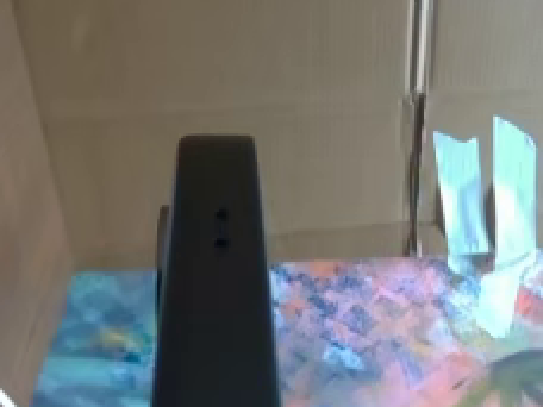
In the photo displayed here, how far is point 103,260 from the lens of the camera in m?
1.027

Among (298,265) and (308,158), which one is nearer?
(308,158)

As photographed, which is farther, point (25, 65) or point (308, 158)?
point (308, 158)

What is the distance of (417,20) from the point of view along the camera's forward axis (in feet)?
2.867

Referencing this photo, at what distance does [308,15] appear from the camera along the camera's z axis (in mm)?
871

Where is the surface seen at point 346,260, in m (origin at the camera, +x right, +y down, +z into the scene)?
(0.098, 0.077, 1.033)

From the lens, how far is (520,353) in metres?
1.120

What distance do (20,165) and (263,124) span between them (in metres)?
0.285

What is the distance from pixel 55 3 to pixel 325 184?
0.377m

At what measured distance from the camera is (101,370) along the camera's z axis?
1136 millimetres

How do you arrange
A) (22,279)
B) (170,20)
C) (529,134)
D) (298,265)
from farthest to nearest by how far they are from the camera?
(298,265) → (529,134) → (170,20) → (22,279)

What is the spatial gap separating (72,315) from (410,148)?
20.42 inches

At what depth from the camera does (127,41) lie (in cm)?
88.0

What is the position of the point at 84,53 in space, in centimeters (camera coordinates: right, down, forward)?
(-21.3, -16.8, 88.7)

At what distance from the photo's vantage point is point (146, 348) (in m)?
1.127

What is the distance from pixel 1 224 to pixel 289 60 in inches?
14.40

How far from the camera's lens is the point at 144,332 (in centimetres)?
111.1

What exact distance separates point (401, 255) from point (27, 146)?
0.488 meters

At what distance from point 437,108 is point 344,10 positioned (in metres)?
0.160

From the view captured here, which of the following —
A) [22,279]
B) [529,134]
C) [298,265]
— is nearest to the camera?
[22,279]

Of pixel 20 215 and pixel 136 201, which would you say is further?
pixel 136 201

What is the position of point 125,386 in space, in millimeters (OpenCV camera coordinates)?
(-226, 282, 1157)

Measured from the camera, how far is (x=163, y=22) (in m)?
0.871
